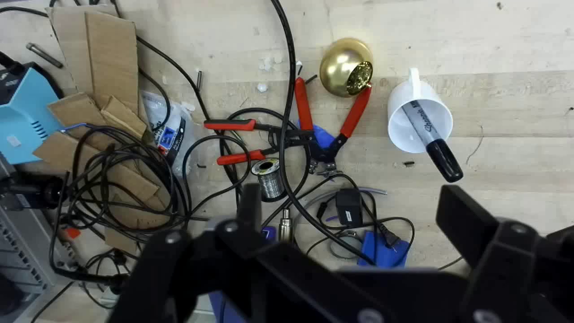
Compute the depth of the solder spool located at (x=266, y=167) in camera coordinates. 0.529 metres
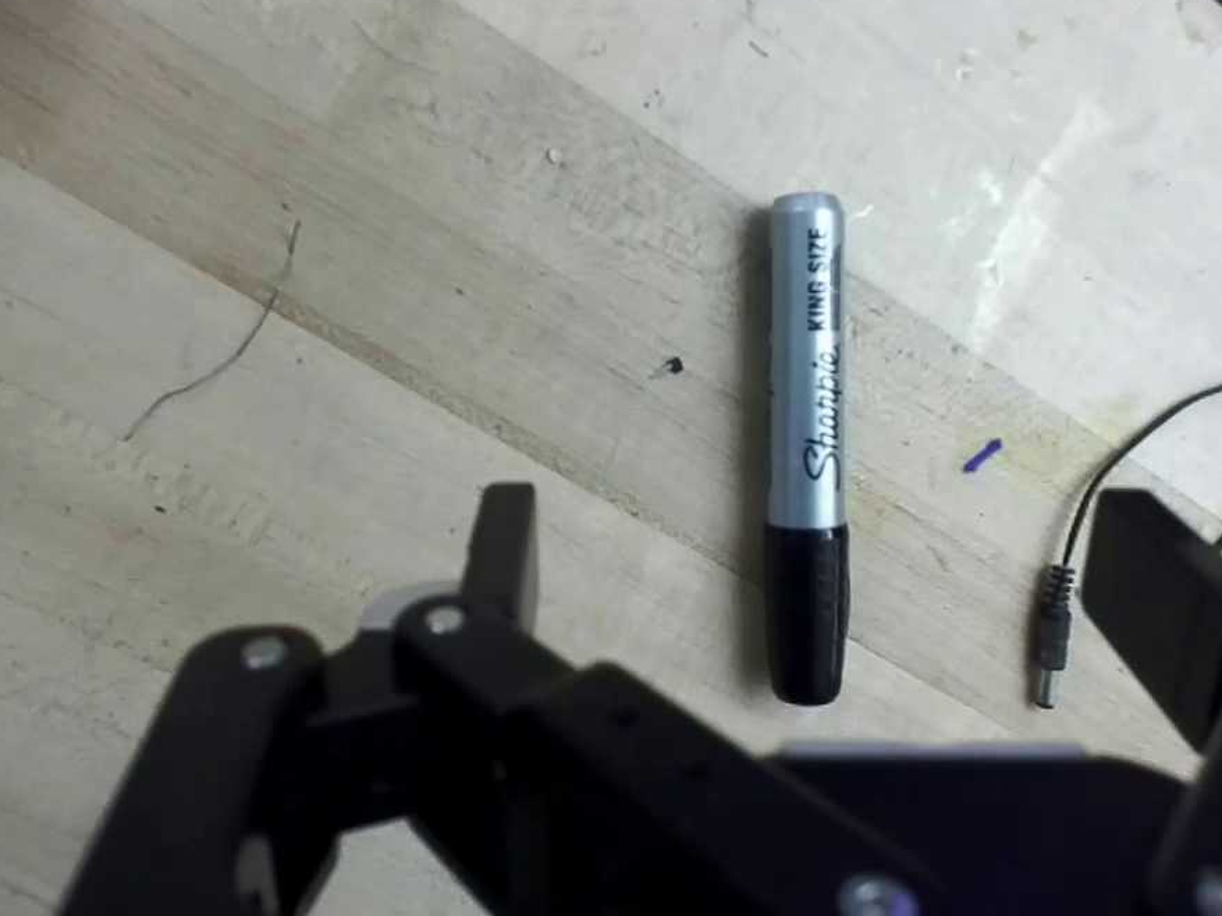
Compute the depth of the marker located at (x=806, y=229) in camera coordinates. 0.273 metres
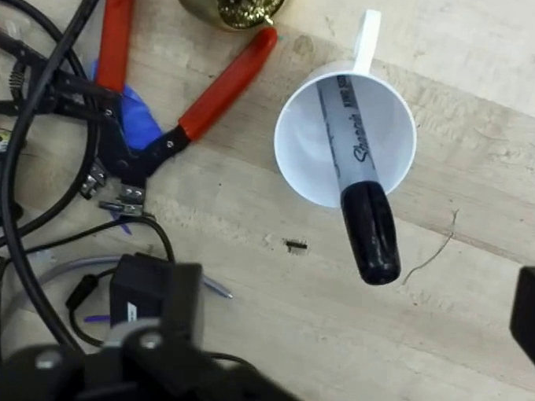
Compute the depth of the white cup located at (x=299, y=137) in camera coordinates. 0.367 metres
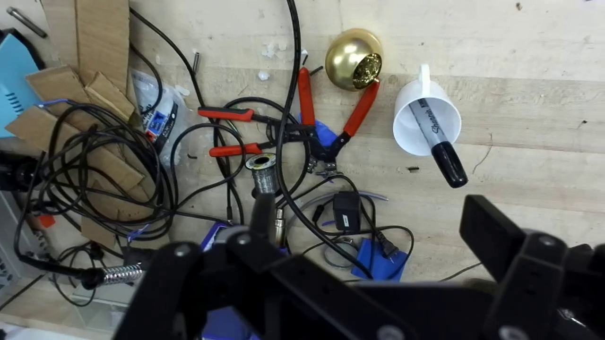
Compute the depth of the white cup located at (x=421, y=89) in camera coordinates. 0.387 metres
